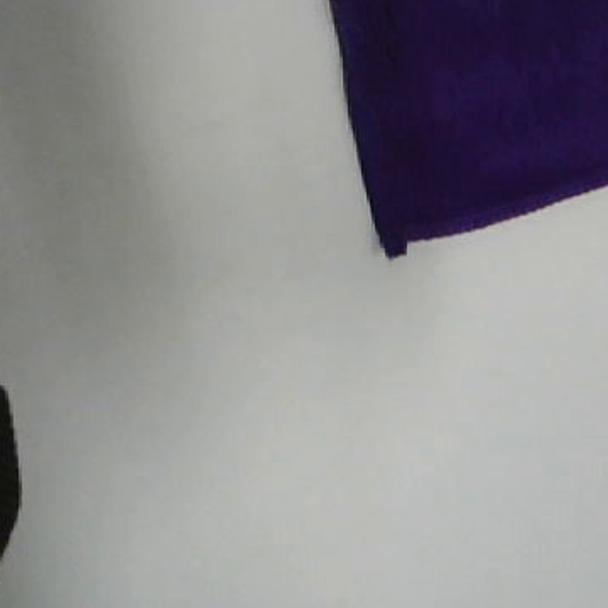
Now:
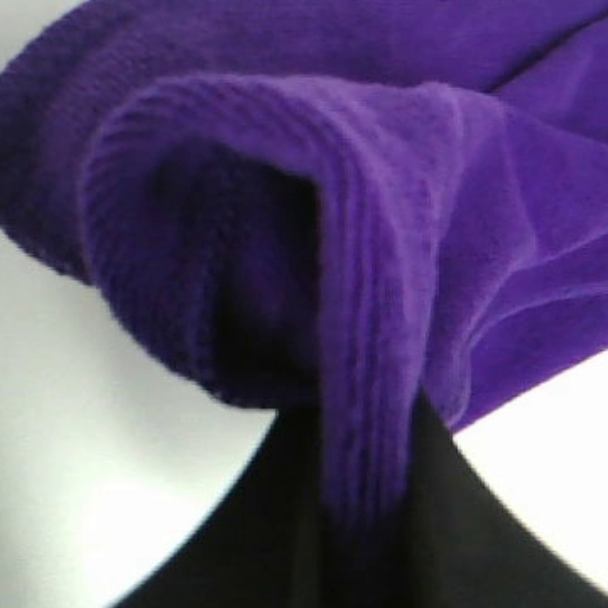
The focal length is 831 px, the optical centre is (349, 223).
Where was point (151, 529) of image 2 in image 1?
out of view
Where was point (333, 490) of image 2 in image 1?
on the gripper
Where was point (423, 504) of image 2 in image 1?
on the gripper
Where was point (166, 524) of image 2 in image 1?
out of view
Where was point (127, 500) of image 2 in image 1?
out of view
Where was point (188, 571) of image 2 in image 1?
on the gripper
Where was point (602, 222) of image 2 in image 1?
out of view
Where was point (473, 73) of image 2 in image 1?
out of view
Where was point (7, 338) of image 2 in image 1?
out of view
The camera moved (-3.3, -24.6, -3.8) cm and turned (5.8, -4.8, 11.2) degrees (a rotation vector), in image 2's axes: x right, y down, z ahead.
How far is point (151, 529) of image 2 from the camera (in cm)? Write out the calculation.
Same point in image 1: out of view, so can't triangulate
Depth by eye ≈ 21.0 cm
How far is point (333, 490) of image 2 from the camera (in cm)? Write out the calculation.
Same point in image 1: it moves with the camera, so can't triangulate
Depth by eye ≈ 9.1 cm
